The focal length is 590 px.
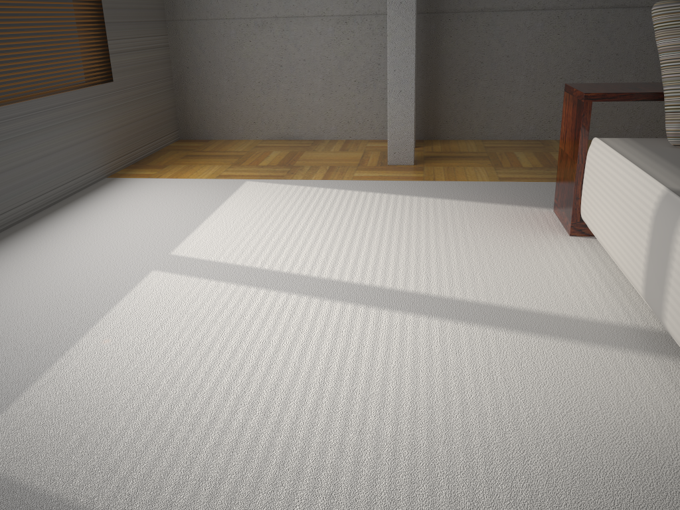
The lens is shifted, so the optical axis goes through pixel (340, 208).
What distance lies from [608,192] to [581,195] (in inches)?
17.9

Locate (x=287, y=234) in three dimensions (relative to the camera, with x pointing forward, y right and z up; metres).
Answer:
(3.11, -0.28, -0.14)

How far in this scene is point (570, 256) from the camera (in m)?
2.72

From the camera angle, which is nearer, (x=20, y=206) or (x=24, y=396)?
(x=24, y=396)

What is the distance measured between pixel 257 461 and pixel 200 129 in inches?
175

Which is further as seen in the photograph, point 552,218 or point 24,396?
point 552,218

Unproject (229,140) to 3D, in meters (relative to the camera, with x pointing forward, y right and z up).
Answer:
(5.53, -1.04, 0.64)

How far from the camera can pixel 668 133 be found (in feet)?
8.19

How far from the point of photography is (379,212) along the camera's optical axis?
3398 mm

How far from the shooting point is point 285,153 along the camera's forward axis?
16.2ft

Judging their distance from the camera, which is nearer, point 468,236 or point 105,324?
point 105,324

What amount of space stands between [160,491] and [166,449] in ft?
0.48

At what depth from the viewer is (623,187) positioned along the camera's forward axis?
7.45ft

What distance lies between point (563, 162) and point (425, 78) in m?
2.26

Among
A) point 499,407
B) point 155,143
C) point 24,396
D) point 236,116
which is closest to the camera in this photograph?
point 499,407

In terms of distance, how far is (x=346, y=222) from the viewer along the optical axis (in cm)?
326

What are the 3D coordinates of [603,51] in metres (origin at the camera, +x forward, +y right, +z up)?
(4.89, 2.20, 1.30)

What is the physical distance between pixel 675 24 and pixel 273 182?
2522 millimetres

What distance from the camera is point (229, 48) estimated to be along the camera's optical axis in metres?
5.30

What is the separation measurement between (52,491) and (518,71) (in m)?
4.62

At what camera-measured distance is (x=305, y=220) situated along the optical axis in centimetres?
331

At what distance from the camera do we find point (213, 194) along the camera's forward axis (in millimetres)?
3850

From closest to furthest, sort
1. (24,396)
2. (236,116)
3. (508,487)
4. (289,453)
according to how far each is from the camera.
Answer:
(508,487)
(289,453)
(24,396)
(236,116)
